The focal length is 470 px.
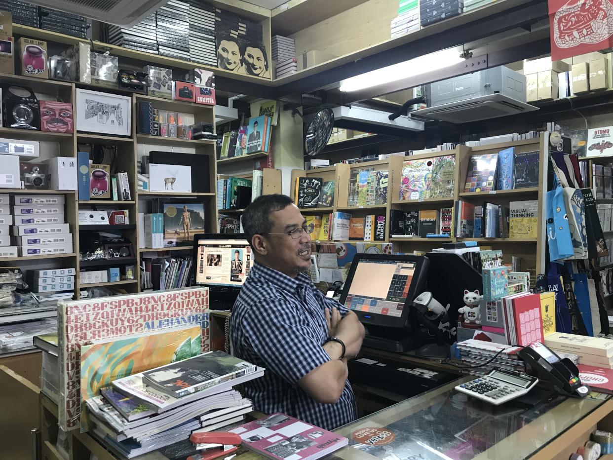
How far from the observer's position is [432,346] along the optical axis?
2109mm

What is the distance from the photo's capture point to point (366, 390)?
2109 mm

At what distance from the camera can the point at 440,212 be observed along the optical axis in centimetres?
435

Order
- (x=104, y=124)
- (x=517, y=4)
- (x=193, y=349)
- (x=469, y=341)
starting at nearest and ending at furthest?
(x=193, y=349), (x=469, y=341), (x=517, y=4), (x=104, y=124)

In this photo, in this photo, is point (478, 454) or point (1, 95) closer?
point (478, 454)

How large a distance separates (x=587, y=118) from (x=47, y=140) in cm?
614

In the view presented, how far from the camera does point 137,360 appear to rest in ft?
4.53

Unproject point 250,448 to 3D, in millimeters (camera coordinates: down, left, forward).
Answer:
(533, 136, 1150)

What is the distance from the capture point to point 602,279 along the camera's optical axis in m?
5.16

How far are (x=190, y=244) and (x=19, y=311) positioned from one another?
1.61 metres

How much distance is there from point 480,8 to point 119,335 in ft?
10.2

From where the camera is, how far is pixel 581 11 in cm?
225

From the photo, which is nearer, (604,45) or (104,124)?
(604,45)

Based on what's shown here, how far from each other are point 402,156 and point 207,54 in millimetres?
2144

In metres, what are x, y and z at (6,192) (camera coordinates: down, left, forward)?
(-0.27, 2.14, 3.35)

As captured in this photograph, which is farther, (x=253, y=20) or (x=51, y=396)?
(x=253, y=20)

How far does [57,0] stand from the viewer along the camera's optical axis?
84.4 inches

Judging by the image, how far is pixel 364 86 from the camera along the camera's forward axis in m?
4.71

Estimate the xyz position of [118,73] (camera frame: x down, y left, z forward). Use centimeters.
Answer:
(-129, 155, 388)

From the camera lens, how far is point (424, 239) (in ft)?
14.1

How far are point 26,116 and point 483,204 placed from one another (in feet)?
12.0

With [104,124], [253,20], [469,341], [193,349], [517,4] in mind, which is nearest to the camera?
[193,349]

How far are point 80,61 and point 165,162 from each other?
1.04 metres
